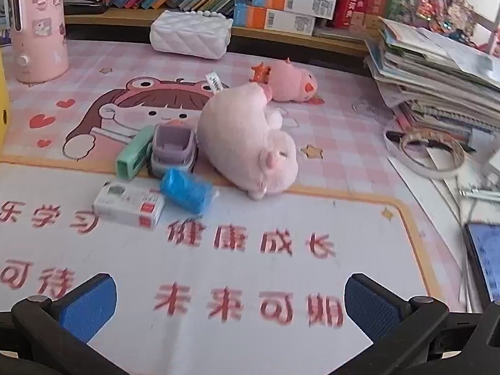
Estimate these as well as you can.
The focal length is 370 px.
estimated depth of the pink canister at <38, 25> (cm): 42.6
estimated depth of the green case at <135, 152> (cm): 33.5
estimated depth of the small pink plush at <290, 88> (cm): 47.3
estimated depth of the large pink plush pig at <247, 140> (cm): 31.5
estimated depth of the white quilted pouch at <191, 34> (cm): 54.2
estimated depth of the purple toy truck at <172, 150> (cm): 33.9
